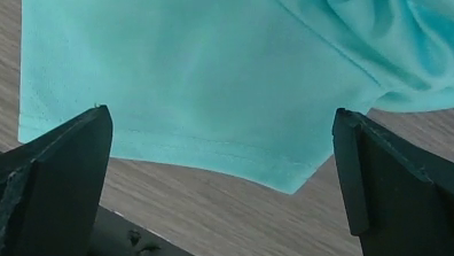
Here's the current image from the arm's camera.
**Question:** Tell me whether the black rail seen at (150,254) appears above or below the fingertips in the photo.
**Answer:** In the photo, the black rail seen at (150,254) is below the fingertips.

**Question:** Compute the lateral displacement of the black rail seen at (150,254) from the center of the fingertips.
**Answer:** Just about 3.9 centimeters left.

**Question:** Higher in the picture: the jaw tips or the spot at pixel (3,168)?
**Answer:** In the picture, the jaw tips appear higher than the spot at pixel (3,168).

